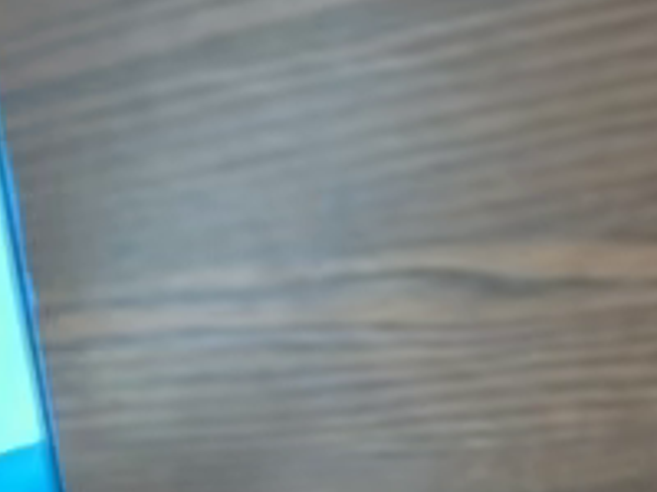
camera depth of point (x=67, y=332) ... 27.9 centimetres.
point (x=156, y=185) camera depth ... 28.7 centimetres.
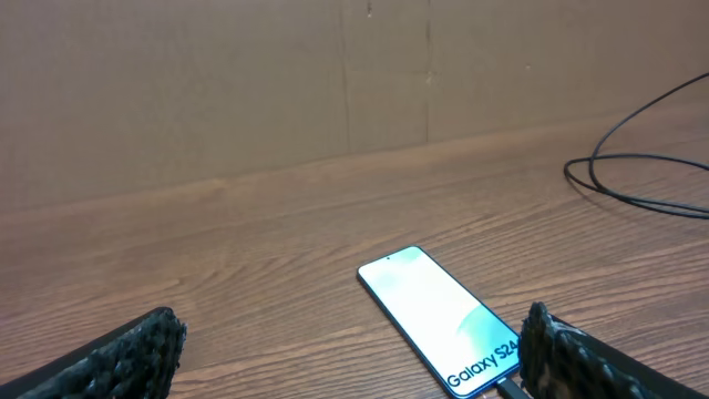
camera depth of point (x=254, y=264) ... 40.3 centimetres.
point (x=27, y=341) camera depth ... 33.2 centimetres.
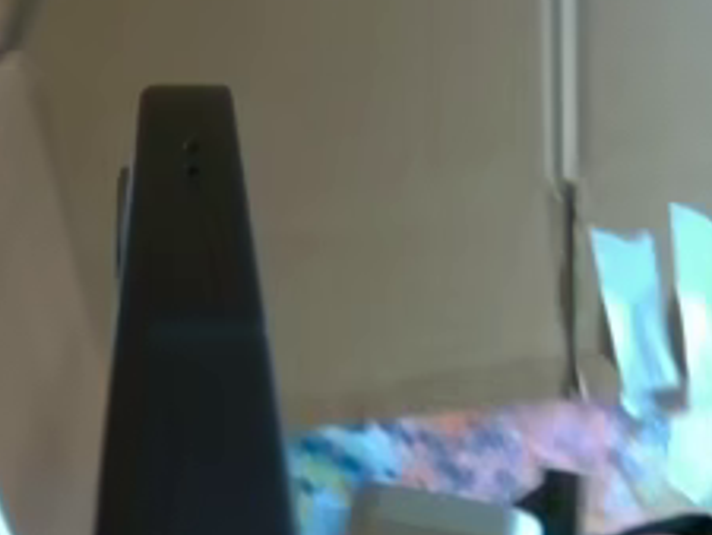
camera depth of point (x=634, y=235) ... 92.8 centimetres.
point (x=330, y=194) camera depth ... 90.0 centimetres.
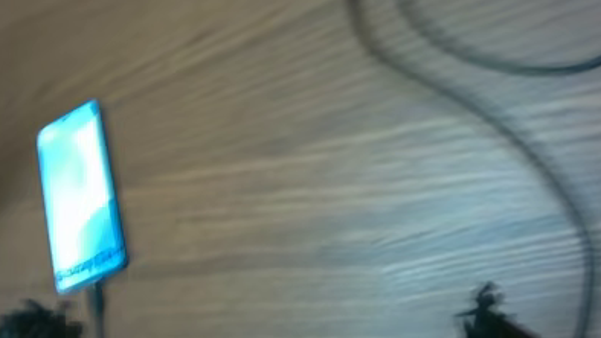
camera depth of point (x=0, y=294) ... 45.1 centimetres.
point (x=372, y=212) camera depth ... 34.0 centimetres.
